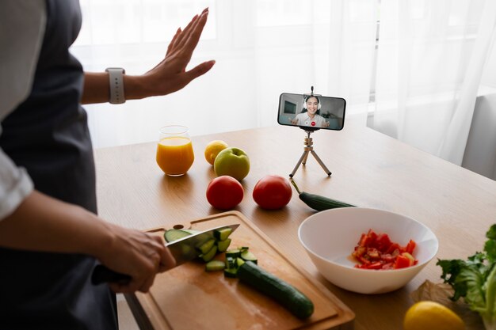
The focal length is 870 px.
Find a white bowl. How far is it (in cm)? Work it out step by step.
Location: (345, 236)
Endpoints: (299, 240), (434, 253)
Apparent size = sqrt((434 - 299)**2 + (253 - 240)**2) = 136 px
Actual size ~ 24.4 cm
Distance from the camera = focal length * actual size / apparent size = 870 * 24.4 / 136 = 156.1 cm
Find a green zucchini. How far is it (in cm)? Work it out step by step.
Location: (276, 290)
Endpoints: (239, 266), (312, 312)
Apparent size = sqrt((312 - 239)**2 + (312 - 266)**2) = 86 px
Actual size ~ 14.1 cm
Distance from the camera = focal length * actual size / apparent size = 870 * 14.1 / 86 = 142.6 cm
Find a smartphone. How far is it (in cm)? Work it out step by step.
Location: (311, 111)
Endpoints: (279, 108), (344, 115)
Apparent size = sqrt((344 - 279)**2 + (115 - 108)**2) = 65 px
Actual size ~ 14.2 cm
Distance from the camera = focal length * actual size / apparent size = 870 * 14.2 / 65 = 190.1 cm
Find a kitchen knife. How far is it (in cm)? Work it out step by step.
Location: (175, 248)
Endpoints: (91, 281), (238, 225)
Apparent size = sqrt((238 - 91)**2 + (281 - 225)**2) = 157 px
Actual size ~ 26.6 cm
Distance from the camera = focal length * actual size / apparent size = 870 * 26.6 / 157 = 147.4 cm
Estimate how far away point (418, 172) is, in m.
1.971
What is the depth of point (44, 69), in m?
1.294
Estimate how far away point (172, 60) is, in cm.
169.2
